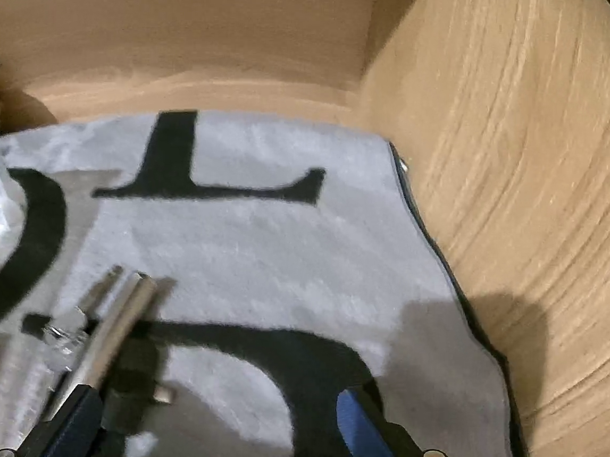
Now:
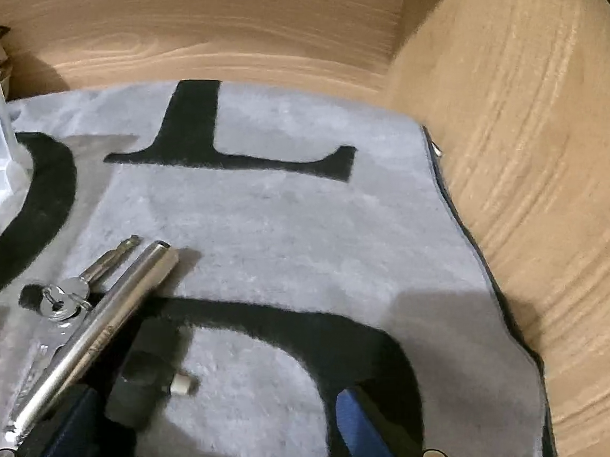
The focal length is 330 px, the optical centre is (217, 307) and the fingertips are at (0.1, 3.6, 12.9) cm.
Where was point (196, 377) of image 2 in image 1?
[176, 390]
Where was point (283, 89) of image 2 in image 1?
[258, 116]
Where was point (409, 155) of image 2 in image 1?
[377, 174]
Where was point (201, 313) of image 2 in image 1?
[180, 334]
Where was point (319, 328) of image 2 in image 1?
[285, 343]
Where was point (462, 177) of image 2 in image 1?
[428, 190]
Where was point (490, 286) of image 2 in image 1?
[455, 294]
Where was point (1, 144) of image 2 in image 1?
out of view
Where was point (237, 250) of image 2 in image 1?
[212, 276]
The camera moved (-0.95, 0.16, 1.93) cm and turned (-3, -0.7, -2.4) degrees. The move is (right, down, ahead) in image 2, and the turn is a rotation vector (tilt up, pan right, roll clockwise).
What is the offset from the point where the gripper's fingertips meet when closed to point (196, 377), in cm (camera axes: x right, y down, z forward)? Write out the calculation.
Match in image 1: (176, 390)
Lens distortion: too large to triangulate
Estimated depth ≈ 12.2 cm
Right of the camera = (x − centre x) × depth ÷ focal length = (196 − 217) × 12.2 ÷ 330 = -0.8 cm
Down from the camera = (y − centre y) × depth ÷ focal length = (377 − 307) × 12.2 ÷ 330 = 2.6 cm
Offset = (right, down, depth) − fingertips = (-0.8, 2.6, 12.2) − (0.1, 3.6, 12.9) = (-0.9, -1.0, -0.7) cm
Between the fingers? maybe
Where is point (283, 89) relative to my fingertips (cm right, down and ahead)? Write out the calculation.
Match in image 1: (258, 116)
Lens distortion: too large to triangulate
Estimated depth ≈ 24.5 cm
Right of the camera ≈ 5.9 cm
Down from the camera ≈ -19.6 cm
Offset = (right, down, depth) − fingertips = (5.9, -19.6, 24.5) − (0.1, 3.6, 12.9) = (5.8, -23.2, 11.6) cm
Between the fingers? no
